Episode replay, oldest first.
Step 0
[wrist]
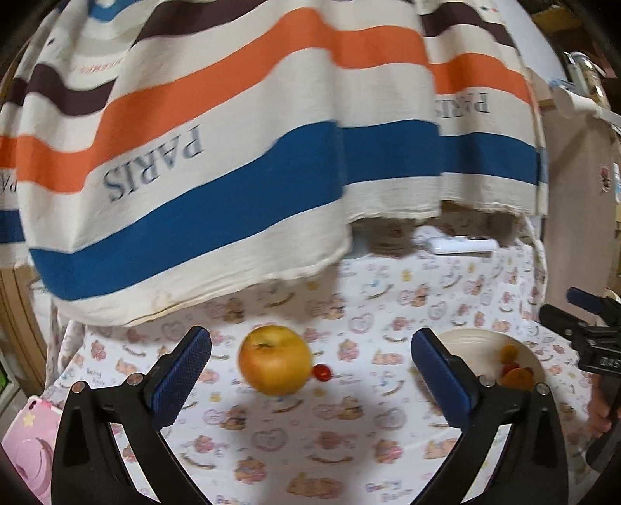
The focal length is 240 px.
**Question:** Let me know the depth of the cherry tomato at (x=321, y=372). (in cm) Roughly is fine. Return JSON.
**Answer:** {"answer_cm": 28}

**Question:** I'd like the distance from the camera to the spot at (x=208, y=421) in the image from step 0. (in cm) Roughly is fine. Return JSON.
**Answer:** {"answer_cm": 21}

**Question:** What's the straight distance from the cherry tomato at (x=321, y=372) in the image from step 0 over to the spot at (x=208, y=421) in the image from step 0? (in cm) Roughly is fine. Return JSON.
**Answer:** {"answer_cm": 16}

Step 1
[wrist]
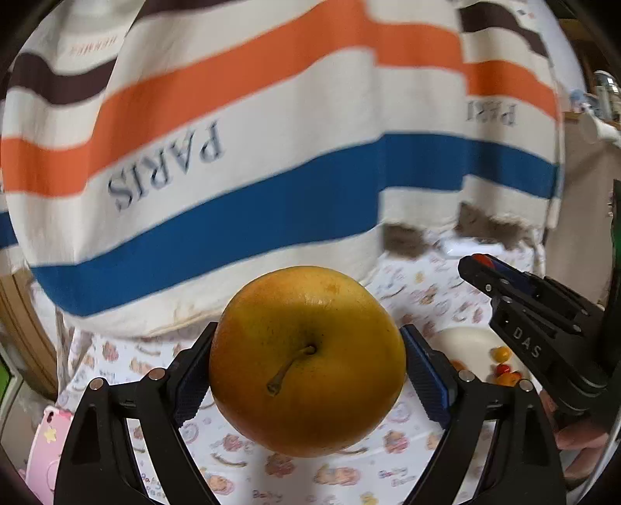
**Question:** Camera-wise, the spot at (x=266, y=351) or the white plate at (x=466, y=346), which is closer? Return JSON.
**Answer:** {"answer": "spot at (x=266, y=351)"}

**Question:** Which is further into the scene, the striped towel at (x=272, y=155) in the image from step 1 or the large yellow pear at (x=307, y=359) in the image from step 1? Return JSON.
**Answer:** {"answer": "striped towel"}

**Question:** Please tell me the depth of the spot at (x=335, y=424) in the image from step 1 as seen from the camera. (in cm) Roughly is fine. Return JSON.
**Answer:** {"answer_cm": 7}

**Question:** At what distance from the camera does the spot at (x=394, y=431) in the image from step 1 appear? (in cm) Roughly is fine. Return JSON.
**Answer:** {"answer_cm": 21}

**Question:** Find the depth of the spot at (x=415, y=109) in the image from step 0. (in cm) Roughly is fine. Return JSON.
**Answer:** {"answer_cm": 21}

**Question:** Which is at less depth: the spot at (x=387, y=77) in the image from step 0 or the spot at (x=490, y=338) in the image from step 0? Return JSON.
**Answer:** {"answer": "spot at (x=387, y=77) in the image from step 0"}

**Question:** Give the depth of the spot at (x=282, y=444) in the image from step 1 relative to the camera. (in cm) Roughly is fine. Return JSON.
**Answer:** {"answer_cm": 7}

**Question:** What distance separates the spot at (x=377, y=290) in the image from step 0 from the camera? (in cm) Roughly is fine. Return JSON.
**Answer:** {"answer_cm": 31}

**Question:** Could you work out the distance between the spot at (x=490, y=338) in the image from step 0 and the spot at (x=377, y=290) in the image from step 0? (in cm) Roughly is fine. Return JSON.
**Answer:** {"answer_cm": 22}

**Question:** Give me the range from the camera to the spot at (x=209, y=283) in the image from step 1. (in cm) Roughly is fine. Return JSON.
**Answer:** {"answer_cm": 21}

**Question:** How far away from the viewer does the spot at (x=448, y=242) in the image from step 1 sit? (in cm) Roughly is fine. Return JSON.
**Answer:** {"answer_cm": 33}

